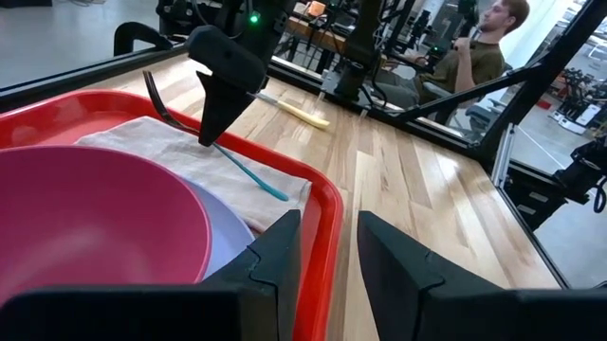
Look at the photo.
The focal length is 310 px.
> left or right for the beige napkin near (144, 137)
Confirmed: left.
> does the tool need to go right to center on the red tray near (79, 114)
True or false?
false
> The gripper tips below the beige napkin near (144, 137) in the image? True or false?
True.
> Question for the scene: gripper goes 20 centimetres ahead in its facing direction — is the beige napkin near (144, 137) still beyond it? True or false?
true
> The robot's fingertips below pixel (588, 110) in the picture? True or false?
True.
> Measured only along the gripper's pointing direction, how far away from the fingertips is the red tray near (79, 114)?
Something like 27 centimetres.
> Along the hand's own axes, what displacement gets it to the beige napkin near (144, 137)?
It's 20 centimetres to the left, 3 centimetres down and 26 centimetres forward in the gripper's frame.
